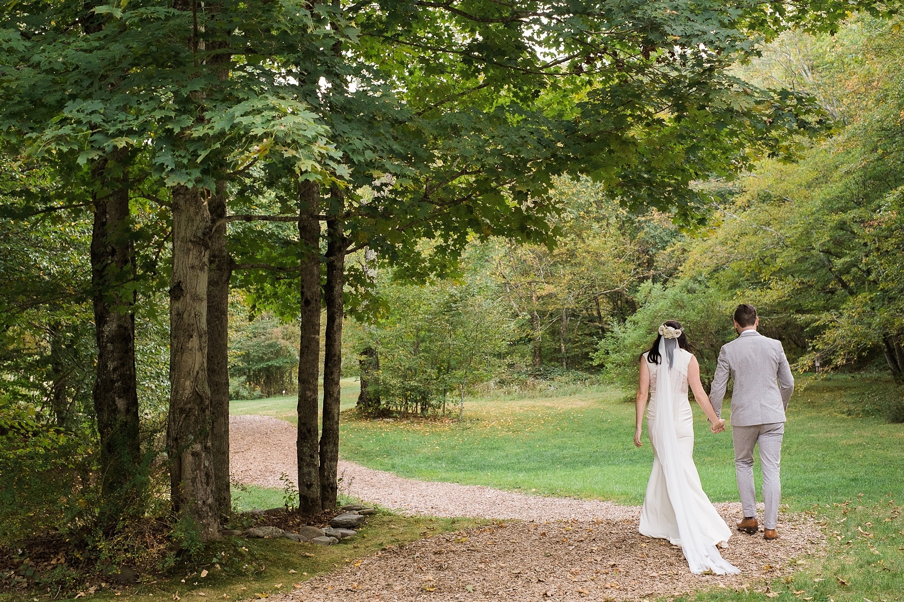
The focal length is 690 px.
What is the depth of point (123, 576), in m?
5.598
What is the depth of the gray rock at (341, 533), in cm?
778.9
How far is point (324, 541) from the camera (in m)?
7.457
